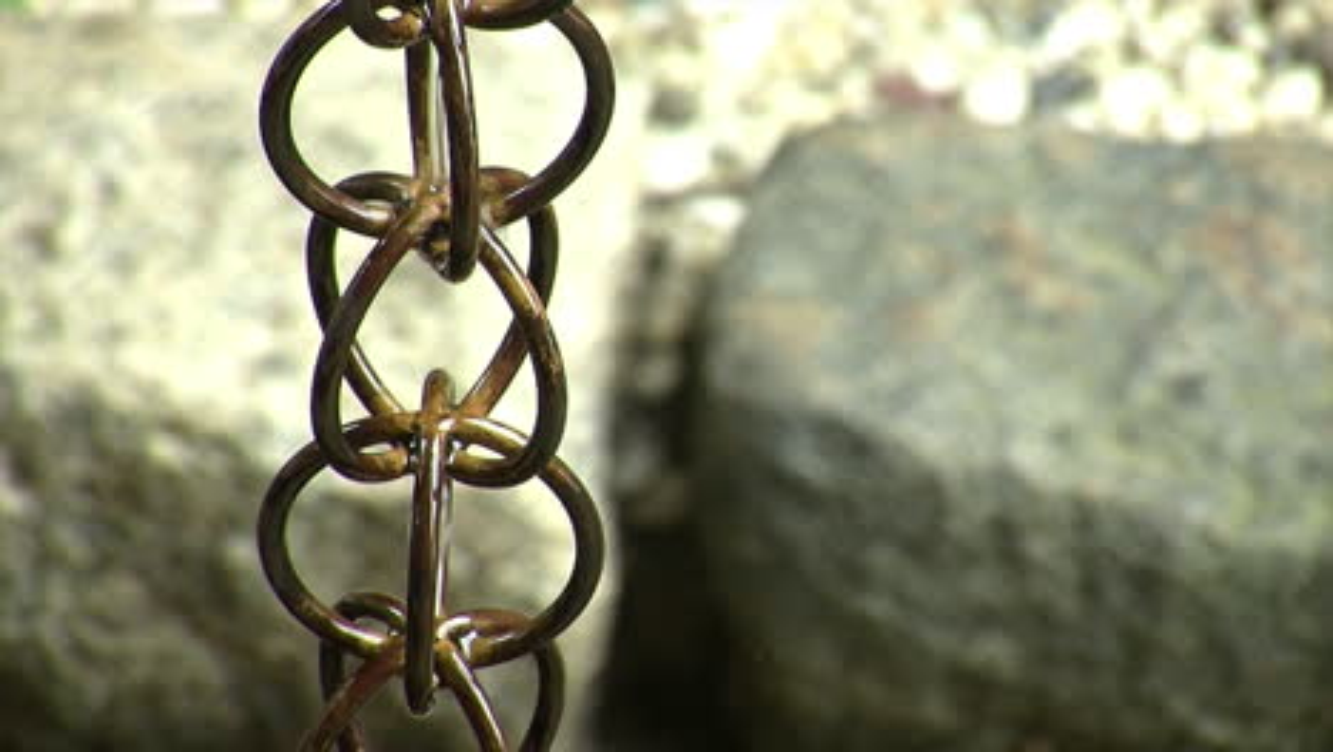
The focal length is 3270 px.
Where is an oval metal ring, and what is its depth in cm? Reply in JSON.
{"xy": [400, 434], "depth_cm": 43.0}
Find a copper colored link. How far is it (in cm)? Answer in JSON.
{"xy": [428, 539], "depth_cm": 42.0}
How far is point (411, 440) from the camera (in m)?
0.43
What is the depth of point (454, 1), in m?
0.41
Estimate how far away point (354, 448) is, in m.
0.43
